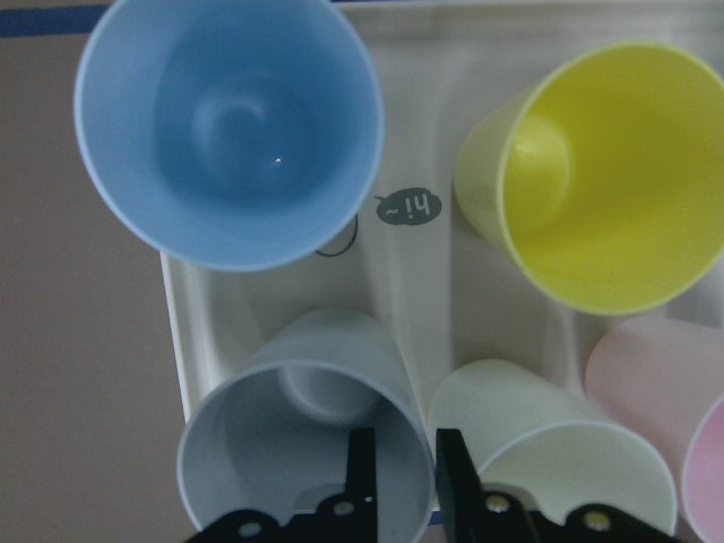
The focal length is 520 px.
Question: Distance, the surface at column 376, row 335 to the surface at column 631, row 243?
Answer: Roughly 97 millimetres

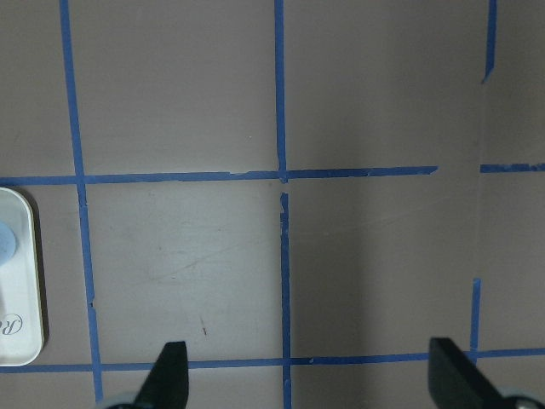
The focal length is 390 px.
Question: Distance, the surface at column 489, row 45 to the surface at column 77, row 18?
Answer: Roughly 471 millimetres

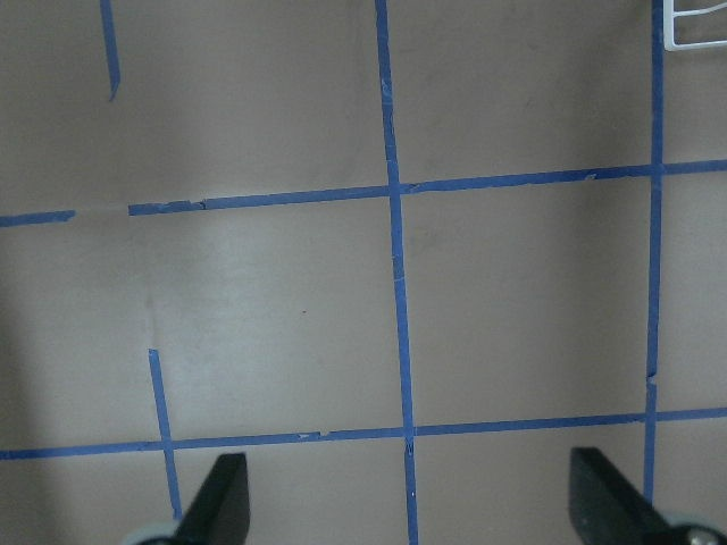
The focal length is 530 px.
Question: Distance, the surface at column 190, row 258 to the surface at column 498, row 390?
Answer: Roughly 325 millimetres

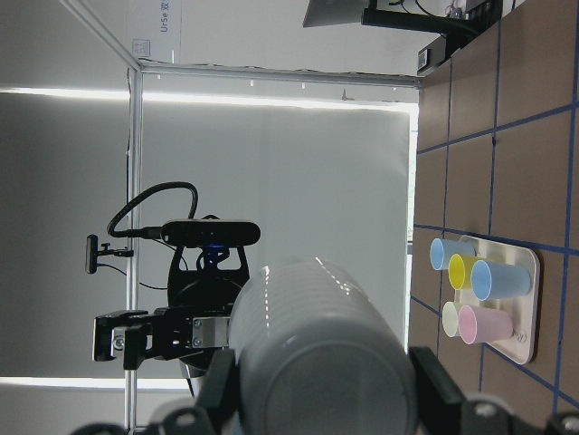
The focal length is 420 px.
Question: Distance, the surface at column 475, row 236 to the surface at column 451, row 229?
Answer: Roughly 131 millimetres

